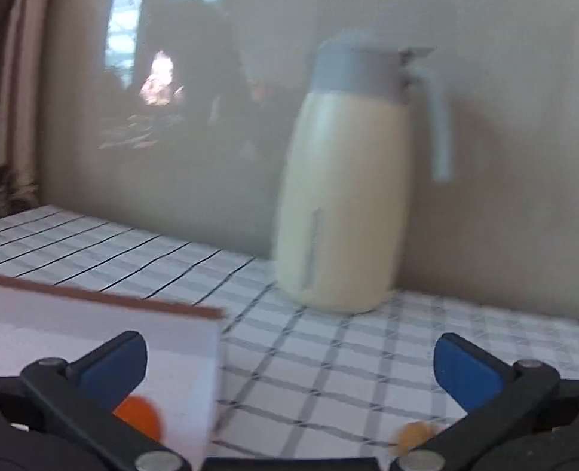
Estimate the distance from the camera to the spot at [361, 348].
Roughly 39.8 cm
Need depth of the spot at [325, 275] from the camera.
Roughly 43.9 cm
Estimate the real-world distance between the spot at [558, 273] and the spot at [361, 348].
Roughly 30.9 cm
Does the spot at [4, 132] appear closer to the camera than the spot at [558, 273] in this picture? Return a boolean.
False
